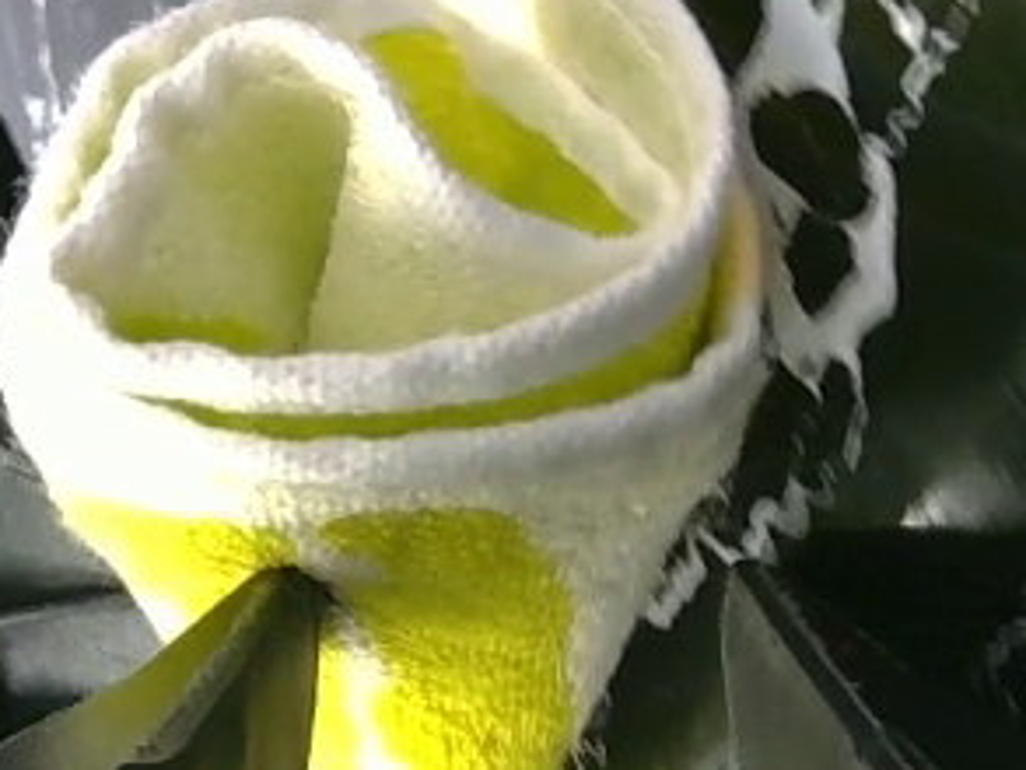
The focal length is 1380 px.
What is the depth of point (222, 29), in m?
0.128
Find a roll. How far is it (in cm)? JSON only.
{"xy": [418, 365], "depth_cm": 11.4}
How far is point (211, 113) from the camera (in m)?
0.125
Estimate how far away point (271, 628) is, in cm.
12.6
